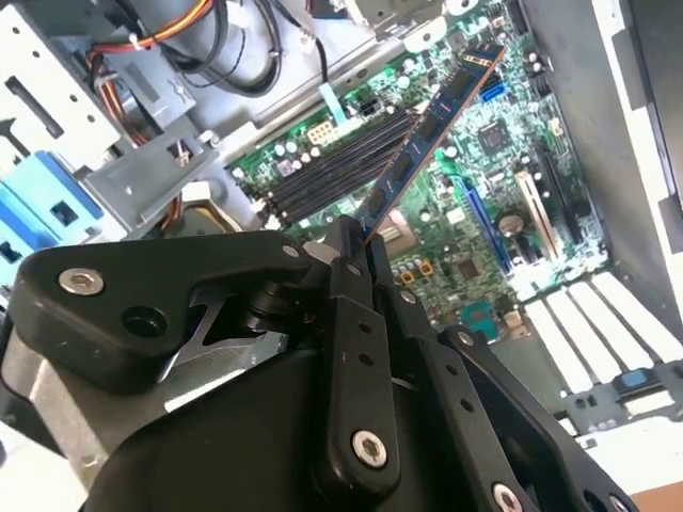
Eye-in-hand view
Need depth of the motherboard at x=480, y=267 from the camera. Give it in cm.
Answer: 38.0
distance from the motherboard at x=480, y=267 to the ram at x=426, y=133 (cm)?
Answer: 25.9
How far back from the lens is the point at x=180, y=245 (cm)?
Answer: 9.1
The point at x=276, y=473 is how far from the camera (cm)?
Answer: 6.0
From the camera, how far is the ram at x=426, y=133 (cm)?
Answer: 14.5
